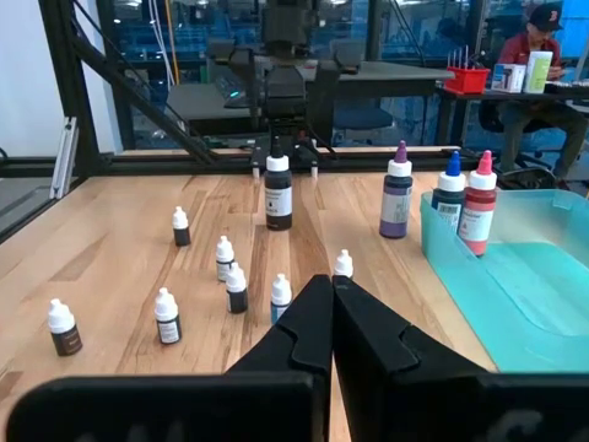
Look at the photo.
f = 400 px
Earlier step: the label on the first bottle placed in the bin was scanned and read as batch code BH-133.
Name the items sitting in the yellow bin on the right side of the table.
The bin is teal, not yellow; it holds two bottles.
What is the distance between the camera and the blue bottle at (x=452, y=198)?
Depth: 427 millimeters.
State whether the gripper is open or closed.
Closed
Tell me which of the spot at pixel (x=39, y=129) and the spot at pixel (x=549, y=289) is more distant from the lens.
The spot at pixel (x=39, y=129) is more distant.
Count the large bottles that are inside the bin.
There are two large bottles in the bin.
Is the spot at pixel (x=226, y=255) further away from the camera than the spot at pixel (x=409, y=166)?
nope
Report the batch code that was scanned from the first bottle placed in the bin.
The scanned batch code was BH-133.
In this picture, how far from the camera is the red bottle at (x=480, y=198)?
431 millimeters.
